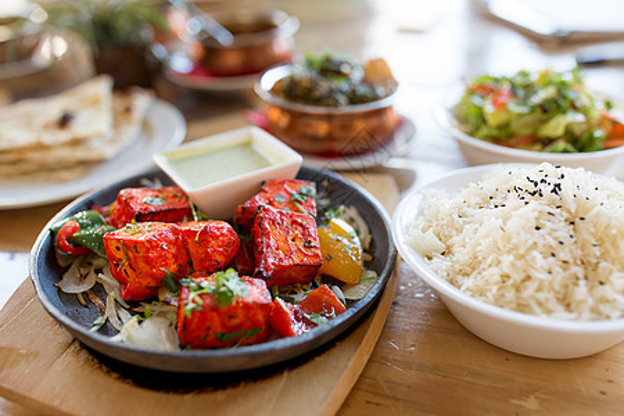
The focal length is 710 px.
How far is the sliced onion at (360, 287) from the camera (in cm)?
41.1
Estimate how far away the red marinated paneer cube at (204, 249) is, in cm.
39.9
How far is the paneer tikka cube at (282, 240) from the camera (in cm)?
40.3
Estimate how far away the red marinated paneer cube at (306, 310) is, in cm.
38.6
